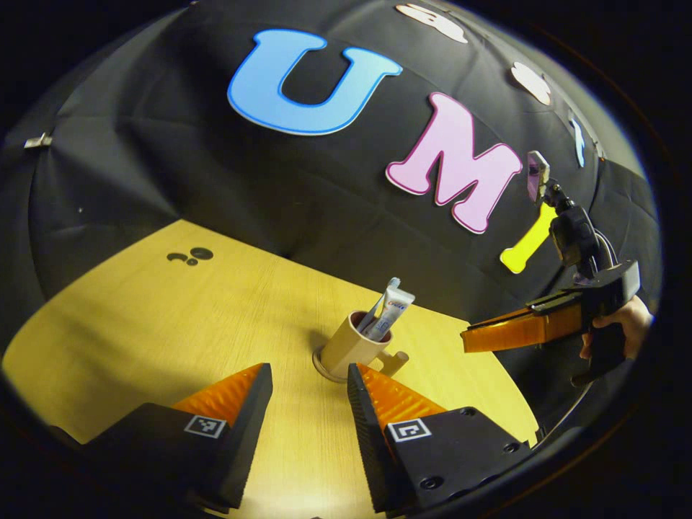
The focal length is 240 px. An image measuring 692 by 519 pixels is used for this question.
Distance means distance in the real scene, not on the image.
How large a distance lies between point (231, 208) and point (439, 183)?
1.644ft

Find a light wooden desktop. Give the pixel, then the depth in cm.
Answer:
(157, 324), 23.3 cm

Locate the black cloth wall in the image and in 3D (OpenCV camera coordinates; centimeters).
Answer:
(200,180), at (-32.6, -21.3, 42.7)

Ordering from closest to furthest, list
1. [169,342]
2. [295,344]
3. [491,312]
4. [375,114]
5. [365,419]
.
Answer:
1. [365,419]
2. [169,342]
3. [295,344]
4. [375,114]
5. [491,312]

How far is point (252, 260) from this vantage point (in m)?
0.521

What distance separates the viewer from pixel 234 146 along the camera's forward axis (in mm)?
394

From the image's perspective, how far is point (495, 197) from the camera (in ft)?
1.724

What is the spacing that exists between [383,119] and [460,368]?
0.696m

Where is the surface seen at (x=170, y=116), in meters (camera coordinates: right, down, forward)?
(-0.370, -0.374, 0.302)

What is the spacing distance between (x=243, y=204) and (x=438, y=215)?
47.7 centimetres

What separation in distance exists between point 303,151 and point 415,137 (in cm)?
24.7

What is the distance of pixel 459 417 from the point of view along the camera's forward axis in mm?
68

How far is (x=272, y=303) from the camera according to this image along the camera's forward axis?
0.421 metres

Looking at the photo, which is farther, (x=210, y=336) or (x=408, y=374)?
(x=408, y=374)

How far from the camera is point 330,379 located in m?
0.313

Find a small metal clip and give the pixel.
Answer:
[37,140]

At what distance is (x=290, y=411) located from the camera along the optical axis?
23.1 cm

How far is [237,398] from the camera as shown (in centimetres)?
8.8

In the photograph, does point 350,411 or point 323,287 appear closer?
point 350,411

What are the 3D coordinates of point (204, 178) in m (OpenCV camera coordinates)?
(-0.316, -0.217, 0.426)
